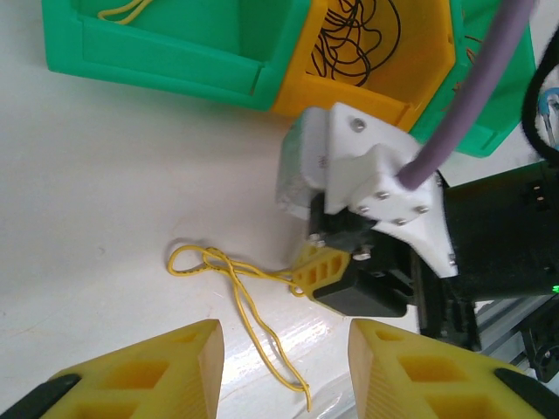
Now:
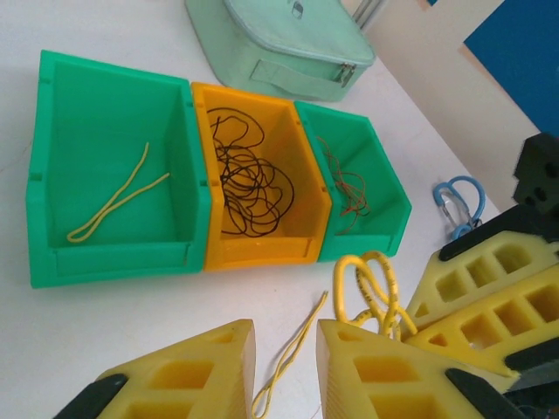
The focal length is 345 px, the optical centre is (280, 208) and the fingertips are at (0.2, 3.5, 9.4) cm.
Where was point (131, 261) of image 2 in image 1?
[184, 67]
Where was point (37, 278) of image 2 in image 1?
[55, 54]
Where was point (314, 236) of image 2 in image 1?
[415, 102]
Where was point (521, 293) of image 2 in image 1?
out of view
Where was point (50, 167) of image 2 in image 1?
out of view
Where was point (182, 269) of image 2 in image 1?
[247, 99]
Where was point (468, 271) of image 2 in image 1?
out of view
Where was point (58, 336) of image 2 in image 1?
[82, 145]
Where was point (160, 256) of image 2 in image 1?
[223, 71]
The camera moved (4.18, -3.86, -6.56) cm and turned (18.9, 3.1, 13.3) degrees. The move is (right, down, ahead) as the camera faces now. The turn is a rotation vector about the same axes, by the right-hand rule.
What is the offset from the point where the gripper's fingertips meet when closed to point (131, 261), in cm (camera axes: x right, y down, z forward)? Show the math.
Same point in image 1: (184, 67)
Lens distortion: small
With the camera's turn undone = (184, 67) rotated by (-18.9, -3.1, -13.3) degrees = (155, 212)
Disparity in y = 212 - 261 = -49 px
Pixels from centre = 212 - 208 = 4 px
Depth = (focal length * move down - pixels from centre * move ahead) / disparity = (345 * (-3.86) - 4 * (-6.56)) / (-49) = (-1331.7 - (-26.24)) / (-49) = -1305.46 / (-49) = 26.6 cm
Right of the camera = (x - centre x) * depth / focal length = (131 - 280) * 26.6 / 345 = -11.5 cm
Down from the camera = (y - centre y) * depth / focal length = (261 - 208) * 26.6 / 345 = 4.1 cm
Offset = (right, down, depth) - fingertips = (-11.5, 4.1, 26.6) - (0.2, 3.5, 9.4) = (-11.7, 0.6, 17.2) cm
Would closing now pinch that exact spot? no
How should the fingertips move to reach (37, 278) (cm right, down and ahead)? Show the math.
Same point in image 1: (55, 54)
Lens distortion: small
With the camera's turn undone = (55, 54) rotated by (-18.9, -3.1, -13.3) degrees = (27, 227)
Disparity in y = 227 - 278 = -51 px
Pixels from centre = 227 - 208 = 19 px
Depth = (focal length * move down - pixels from centre * move ahead) / disparity = (345 * (-3.86) - 19 * (-6.56)) / (-51) = (-1331.7 - (-124.64)) / (-51) = -1207.06 / (-51) = 23.7 cm
Right of the camera ≈ -16.8 cm
Down from the camera ≈ 4.8 cm
Offset = (right, down, depth) - fingertips = (-16.8, 4.8, 23.7) - (0.2, 3.5, 9.4) = (-17.0, 1.3, 14.3) cm
Would closing now pinch that exact spot? no
